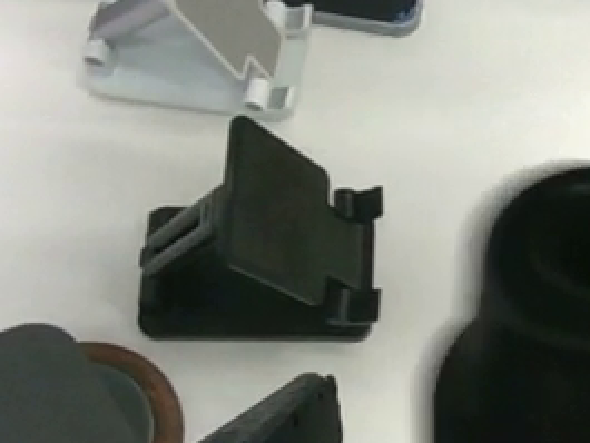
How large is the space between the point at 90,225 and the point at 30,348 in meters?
0.15

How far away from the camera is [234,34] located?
0.51m

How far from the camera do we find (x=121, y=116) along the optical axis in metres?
0.56

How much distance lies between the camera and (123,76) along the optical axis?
0.56m

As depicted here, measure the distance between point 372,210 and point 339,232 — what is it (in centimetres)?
2.2

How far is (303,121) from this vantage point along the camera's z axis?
55.1cm

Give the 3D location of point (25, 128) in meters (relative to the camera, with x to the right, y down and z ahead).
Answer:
(-0.135, -0.048, 0.564)

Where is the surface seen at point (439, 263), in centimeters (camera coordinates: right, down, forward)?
(7.7, 2.2, 51.0)

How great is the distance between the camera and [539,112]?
54.0cm

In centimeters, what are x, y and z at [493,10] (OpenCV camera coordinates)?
(11.7, -12.6, 56.9)

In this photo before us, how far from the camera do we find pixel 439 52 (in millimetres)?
561

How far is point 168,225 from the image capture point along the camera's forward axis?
1.598 ft

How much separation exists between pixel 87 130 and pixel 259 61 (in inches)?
3.90

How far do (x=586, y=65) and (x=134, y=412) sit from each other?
0.31 m

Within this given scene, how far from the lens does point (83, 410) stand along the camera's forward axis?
41.7cm

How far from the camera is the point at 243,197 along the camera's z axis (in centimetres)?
42.3

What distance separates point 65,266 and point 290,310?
0.12m

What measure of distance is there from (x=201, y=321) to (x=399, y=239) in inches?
4.27
